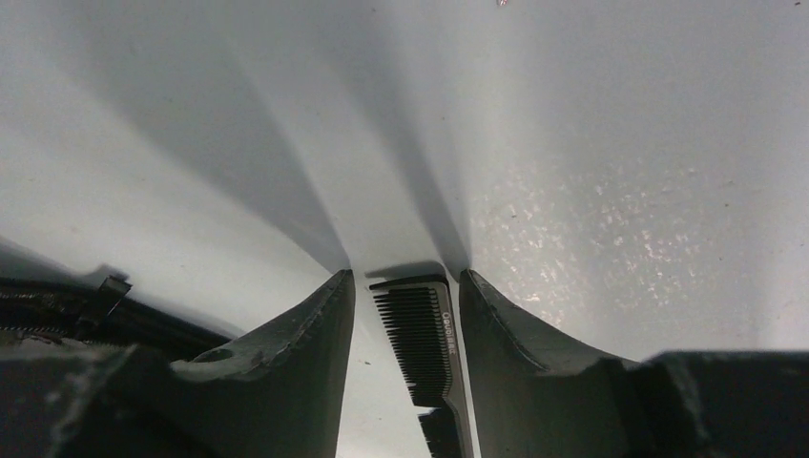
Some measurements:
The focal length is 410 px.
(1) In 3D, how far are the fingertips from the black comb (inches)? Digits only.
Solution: 0.5
